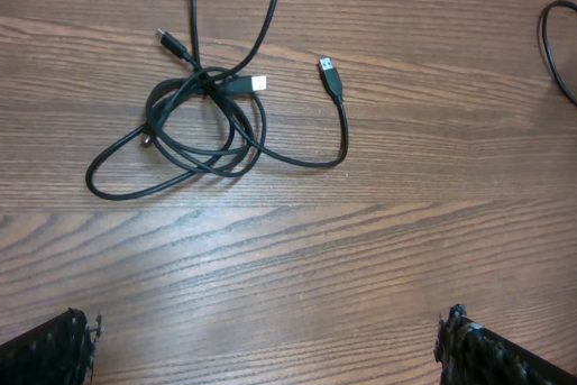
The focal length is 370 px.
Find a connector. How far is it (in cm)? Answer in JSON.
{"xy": [328, 72], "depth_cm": 37.0}
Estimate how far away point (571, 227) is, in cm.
45.0
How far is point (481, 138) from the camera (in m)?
0.427
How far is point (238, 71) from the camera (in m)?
0.344
